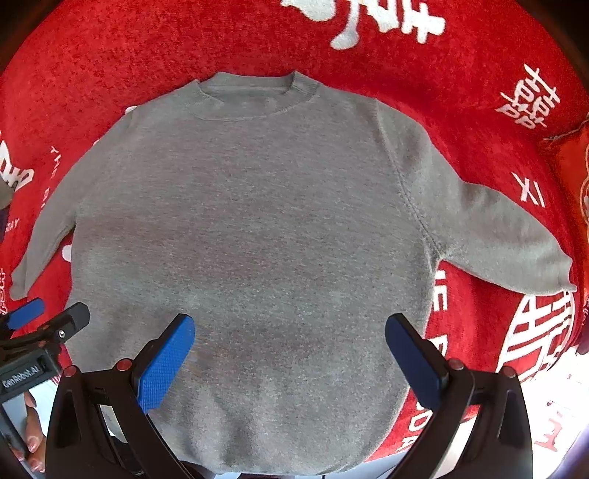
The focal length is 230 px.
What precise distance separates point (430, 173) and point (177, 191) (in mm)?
245

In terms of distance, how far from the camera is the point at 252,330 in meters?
0.167

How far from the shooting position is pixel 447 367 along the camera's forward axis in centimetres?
6.0

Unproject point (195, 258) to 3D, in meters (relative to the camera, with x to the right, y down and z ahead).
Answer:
(-0.076, 0.007, 0.175)

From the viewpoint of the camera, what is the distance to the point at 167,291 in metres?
0.170

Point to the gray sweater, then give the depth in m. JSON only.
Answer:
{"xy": [250, 236], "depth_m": 0.178}

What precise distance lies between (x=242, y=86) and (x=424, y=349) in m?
0.283

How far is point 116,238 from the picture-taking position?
0.571 ft

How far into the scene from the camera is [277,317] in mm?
169

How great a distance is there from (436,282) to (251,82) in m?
0.284

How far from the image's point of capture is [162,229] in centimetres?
17.7

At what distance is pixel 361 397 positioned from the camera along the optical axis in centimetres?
15.6

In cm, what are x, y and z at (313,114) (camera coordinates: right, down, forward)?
(2.4, -13.7, 20.1)

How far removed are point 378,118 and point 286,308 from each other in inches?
8.15

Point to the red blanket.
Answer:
(460, 55)

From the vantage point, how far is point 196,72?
0.631 ft
